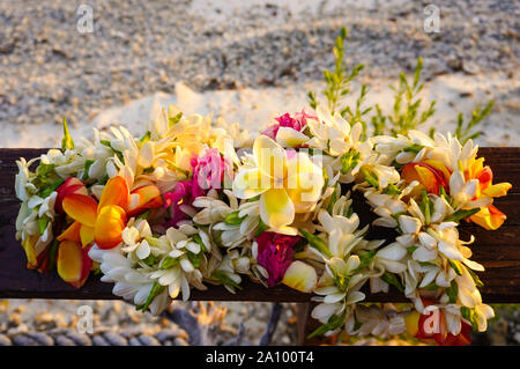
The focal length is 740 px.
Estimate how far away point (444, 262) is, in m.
0.550
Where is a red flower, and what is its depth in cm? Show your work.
Pixel: (275, 255)
Opposite edges: (272, 286), (276, 234)
Apparent size = √((276 - 272)² + (286 - 234)²) = 52 px
Physical size ≈ 4.0 cm
Distance from the camera = focal length × physical size / apparent size = 740 × 4.0 / 52 = 56.9 cm
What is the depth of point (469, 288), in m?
0.554
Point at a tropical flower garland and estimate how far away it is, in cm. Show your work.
Pixel: (268, 215)
Opposite edges: (19, 194), (497, 226)
Apparent size = √((497 - 19)² + (226 - 194)²) = 479 px
Physical size ≈ 37.3 cm
Distance from the camera = focal length × physical size / apparent size = 740 × 37.3 / 479 = 57.6 cm
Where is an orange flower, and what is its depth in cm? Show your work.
Pixel: (97, 223)
Opposite edges: (58, 273), (147, 185)
Apparent size = √((147 - 58)² + (273 - 185)²) = 125 px
Physical size ≈ 9.8 cm
Distance from the camera = focal length × physical size / apparent size = 740 × 9.8 / 125 = 58.0 cm
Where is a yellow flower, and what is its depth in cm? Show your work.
Pixel: (280, 183)
Opposite edges: (253, 145), (301, 212)
Apparent size = √((301 - 253)² + (212 - 145)²) = 82 px
Physical size ≈ 5.9 cm
Distance from the camera = focal length × physical size / apparent size = 740 × 5.9 / 82 = 53.2 cm
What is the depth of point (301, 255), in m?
0.575
